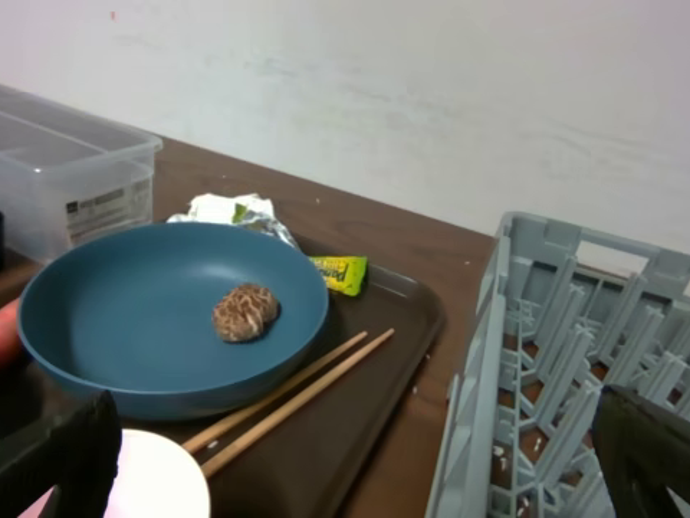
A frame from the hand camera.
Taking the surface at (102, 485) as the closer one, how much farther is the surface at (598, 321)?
339 mm more distance.
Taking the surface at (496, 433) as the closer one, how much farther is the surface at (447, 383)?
54 mm more distance.
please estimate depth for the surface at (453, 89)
Looks like 558 mm.
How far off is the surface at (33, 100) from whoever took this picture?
Roughly 519 mm.
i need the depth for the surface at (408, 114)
Roughly 592 mm from the viewpoint.
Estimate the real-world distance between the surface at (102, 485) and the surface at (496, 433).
Around 270 mm, point to point.
